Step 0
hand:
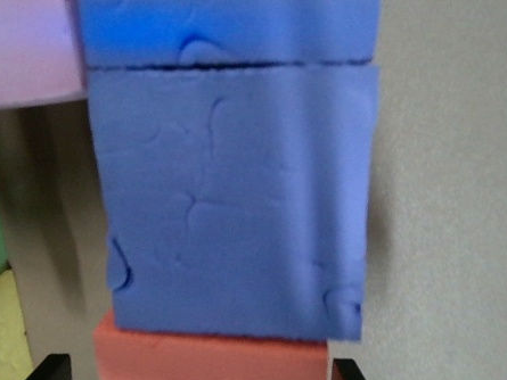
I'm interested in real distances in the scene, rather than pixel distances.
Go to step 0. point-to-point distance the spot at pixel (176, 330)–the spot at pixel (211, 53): 6.5 centimetres
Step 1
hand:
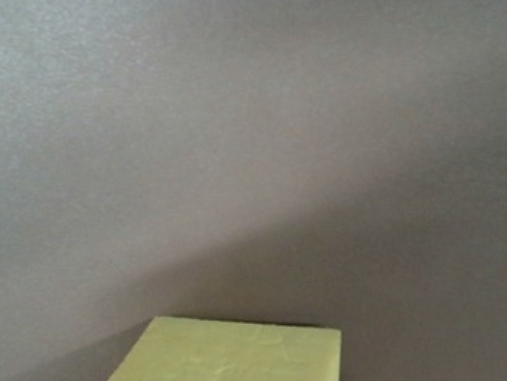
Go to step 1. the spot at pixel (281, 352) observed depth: 17.6 centimetres
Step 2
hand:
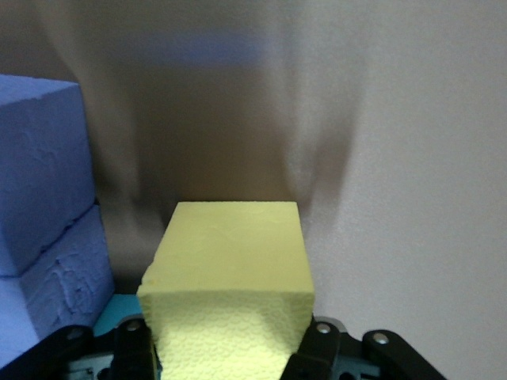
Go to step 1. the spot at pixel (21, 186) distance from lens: 18.4 centimetres
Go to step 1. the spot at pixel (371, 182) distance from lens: 18.1 centimetres
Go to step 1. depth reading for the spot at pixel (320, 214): 18.4 centimetres
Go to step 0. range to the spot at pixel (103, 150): 9.5 centimetres
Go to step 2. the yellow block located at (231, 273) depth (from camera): 10.7 centimetres
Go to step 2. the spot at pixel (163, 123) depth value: 14.0 centimetres
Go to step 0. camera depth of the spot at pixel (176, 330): 10.6 centimetres
